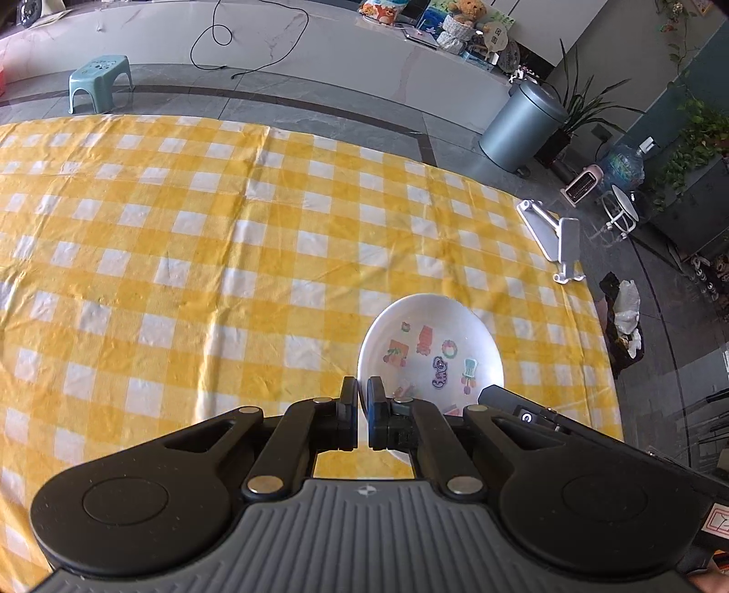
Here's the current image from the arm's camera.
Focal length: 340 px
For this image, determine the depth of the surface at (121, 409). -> ~204 millimetres
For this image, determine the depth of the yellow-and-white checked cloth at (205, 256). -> ~285 millimetres
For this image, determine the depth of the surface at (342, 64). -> ~1134 millimetres
